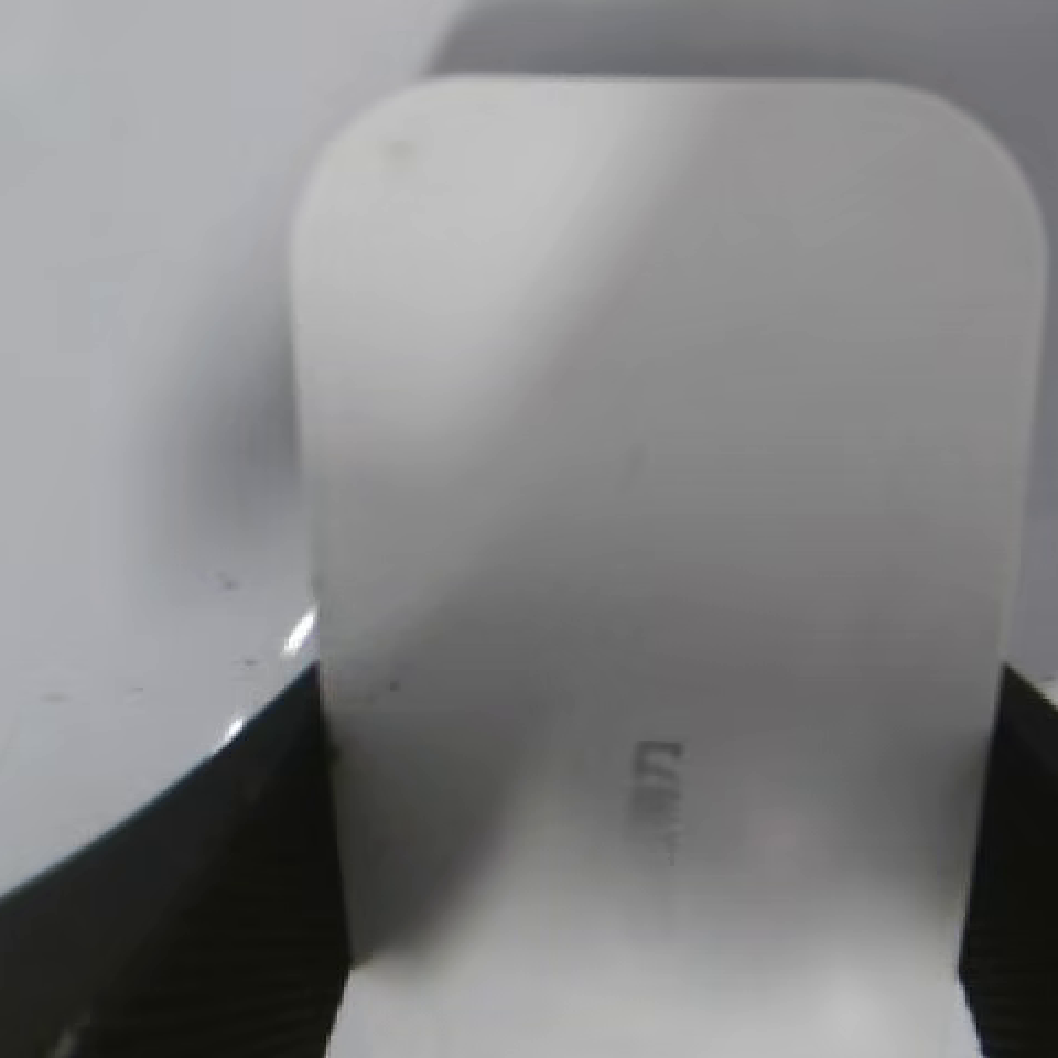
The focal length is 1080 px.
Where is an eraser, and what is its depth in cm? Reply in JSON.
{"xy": [668, 510], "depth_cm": 9.6}
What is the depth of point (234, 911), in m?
0.080
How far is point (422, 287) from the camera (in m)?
0.091
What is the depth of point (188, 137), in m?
0.121
